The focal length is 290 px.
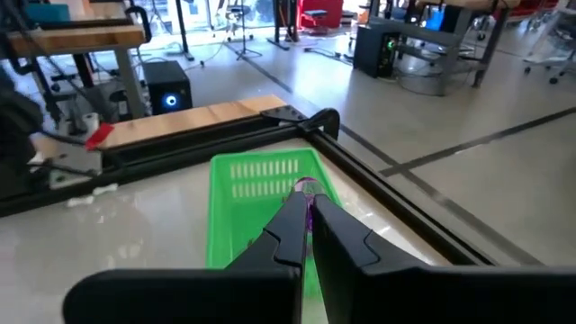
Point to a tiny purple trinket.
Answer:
(306, 187)

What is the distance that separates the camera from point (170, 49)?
3749 millimetres

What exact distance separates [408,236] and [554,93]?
3835mm

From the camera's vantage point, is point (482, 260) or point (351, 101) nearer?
point (482, 260)

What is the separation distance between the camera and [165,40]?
12.848 feet

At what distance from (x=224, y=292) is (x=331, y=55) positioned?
399.4 centimetres

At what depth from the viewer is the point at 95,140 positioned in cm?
34.8

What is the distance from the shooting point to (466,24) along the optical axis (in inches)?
96.98

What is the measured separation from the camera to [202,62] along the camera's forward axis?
11.595ft

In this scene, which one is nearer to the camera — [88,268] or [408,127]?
[88,268]

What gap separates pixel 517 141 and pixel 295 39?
10.318ft

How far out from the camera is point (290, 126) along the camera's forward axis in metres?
0.46

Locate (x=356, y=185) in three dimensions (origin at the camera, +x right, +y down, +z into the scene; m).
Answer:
(0.088, 0.033, 0.365)

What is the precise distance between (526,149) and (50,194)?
261.8cm

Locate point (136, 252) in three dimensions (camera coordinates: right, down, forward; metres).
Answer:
(-0.142, 0.088, 0.276)

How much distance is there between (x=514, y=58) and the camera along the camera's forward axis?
4040 millimetres

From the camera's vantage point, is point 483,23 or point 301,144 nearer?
point 301,144

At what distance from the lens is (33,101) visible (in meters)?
0.31
